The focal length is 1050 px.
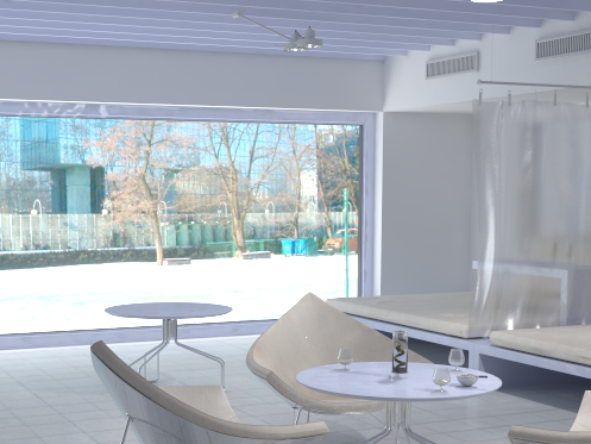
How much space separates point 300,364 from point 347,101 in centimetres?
468

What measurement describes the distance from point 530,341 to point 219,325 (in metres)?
3.55

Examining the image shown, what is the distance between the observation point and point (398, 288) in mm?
9956

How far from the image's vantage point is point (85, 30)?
25.6 ft

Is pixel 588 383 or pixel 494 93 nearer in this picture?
pixel 588 383

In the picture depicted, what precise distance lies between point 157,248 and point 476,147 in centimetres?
467

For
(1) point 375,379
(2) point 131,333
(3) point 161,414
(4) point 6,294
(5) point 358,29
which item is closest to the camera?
(3) point 161,414

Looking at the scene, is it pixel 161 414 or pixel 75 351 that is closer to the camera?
pixel 161 414

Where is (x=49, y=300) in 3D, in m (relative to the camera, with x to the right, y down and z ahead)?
(-2.42, 0.77, 10.22)

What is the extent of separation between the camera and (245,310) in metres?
11.2

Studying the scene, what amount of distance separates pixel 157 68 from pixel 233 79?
69 cm

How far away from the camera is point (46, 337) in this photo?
8.57 metres

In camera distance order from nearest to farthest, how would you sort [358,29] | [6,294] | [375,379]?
[375,379] < [358,29] < [6,294]

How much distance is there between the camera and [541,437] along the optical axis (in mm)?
3637

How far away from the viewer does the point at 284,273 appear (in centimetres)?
1140

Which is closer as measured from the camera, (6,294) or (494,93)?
(494,93)

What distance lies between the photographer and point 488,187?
273 inches

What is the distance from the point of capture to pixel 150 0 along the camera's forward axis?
22.7 ft

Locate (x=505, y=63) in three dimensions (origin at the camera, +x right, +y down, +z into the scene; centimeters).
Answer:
(159, -119, 826)

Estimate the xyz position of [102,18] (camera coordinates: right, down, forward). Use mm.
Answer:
(-1357, -1425, 7484)

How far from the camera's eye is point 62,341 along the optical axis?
8636 mm

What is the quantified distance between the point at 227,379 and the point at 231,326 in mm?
2164

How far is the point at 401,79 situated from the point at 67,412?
4.80 metres
